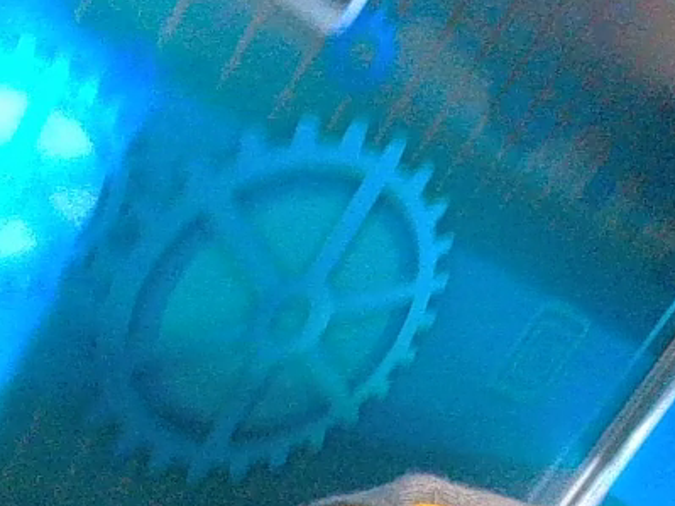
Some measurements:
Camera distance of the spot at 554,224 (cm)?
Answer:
Looks like 57.8 cm.
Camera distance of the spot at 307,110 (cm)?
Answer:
Looks like 39.6 cm.
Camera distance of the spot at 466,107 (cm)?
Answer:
Looks like 45.9 cm.
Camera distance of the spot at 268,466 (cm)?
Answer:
Looks like 52.8 cm.
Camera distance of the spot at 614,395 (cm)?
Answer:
Looks like 82.3 cm.
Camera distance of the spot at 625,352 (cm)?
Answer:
Looks like 77.9 cm.
